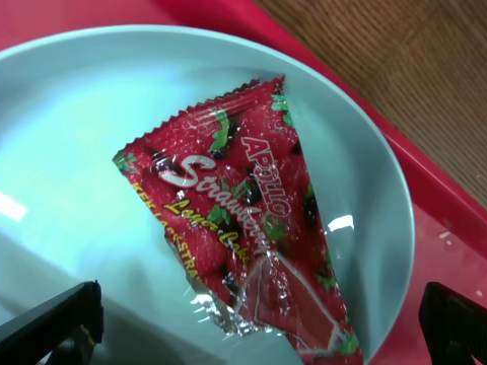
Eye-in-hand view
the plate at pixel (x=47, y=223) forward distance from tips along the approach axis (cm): 2.3
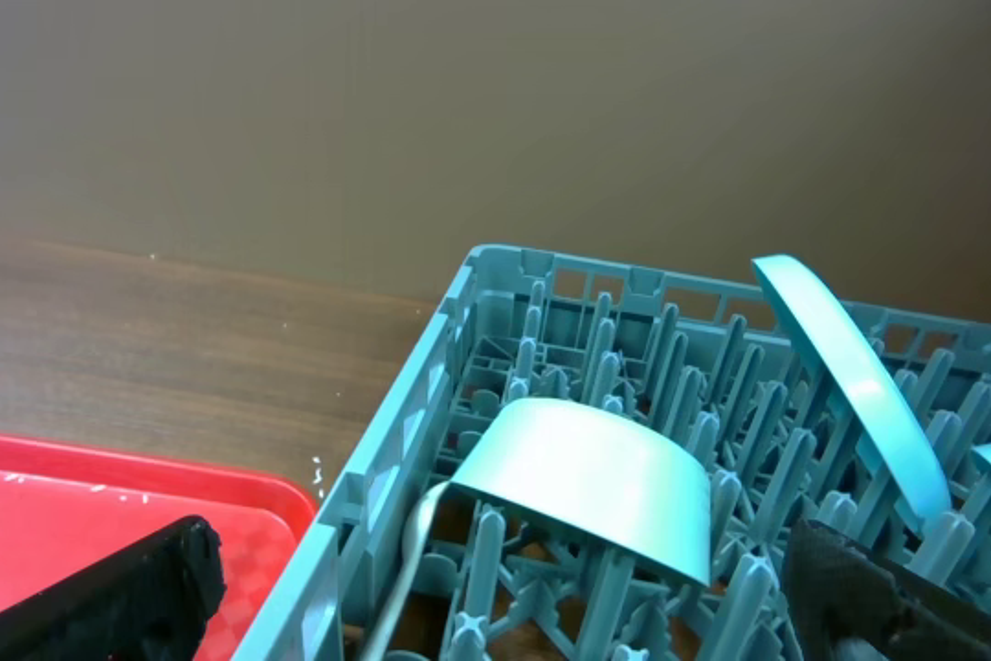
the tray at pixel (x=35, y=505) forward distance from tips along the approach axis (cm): 17.5
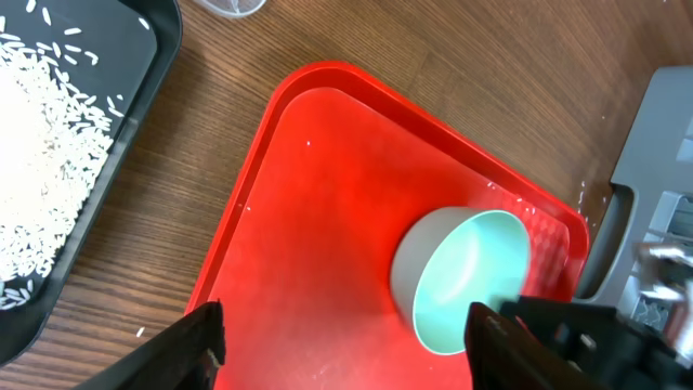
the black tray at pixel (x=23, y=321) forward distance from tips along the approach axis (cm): 5.3
